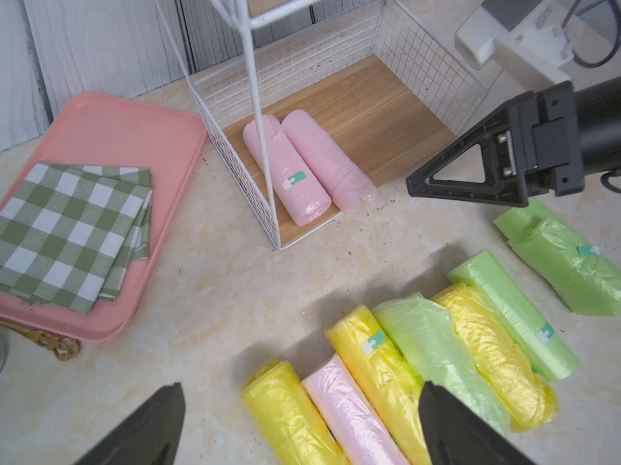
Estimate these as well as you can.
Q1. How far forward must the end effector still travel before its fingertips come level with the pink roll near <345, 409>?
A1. approx. 8.3 cm

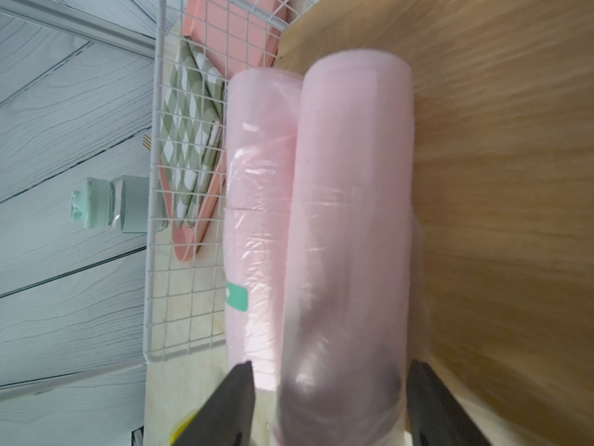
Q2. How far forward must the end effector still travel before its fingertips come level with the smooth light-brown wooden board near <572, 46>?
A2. approx. 2.9 cm

